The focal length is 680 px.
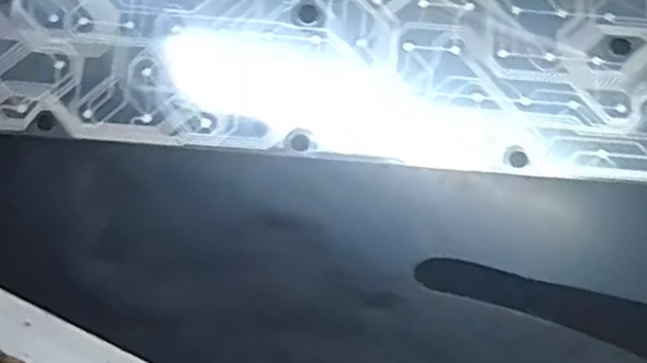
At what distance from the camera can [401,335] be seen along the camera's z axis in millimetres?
258

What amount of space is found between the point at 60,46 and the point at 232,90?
72mm

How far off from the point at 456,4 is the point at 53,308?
0.196m

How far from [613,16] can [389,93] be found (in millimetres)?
98

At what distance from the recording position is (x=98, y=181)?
26.3 cm

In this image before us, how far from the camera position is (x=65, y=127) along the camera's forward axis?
268mm

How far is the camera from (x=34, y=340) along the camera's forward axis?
0.260 metres

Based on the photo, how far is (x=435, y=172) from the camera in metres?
0.266

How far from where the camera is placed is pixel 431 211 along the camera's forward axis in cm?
26.5

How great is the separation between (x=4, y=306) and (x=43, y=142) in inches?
2.52

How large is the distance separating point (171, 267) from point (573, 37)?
0.183 m

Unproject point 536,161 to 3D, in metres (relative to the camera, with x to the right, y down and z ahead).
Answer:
(0.084, -0.008, 0.266)

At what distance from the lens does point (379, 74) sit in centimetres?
27.0

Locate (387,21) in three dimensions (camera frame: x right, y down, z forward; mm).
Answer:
(26, -66, 273)

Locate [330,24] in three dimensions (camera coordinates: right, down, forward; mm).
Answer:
(3, -65, 273)

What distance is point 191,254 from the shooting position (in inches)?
10.16

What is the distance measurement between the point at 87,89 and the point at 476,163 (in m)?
0.158

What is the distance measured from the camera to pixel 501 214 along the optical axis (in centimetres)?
26.7
